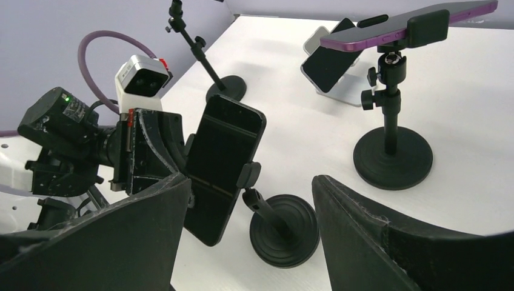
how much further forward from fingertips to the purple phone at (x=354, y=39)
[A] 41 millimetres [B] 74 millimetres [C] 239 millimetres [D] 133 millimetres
[D] 133 millimetres
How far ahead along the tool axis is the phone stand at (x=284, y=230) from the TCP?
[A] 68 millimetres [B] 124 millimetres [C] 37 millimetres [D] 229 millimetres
[A] 68 millimetres
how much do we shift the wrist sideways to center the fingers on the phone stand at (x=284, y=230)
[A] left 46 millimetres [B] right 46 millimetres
[B] right 46 millimetres
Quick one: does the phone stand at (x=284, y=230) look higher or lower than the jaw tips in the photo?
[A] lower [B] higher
[A] lower
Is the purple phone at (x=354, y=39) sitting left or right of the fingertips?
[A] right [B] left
[A] right
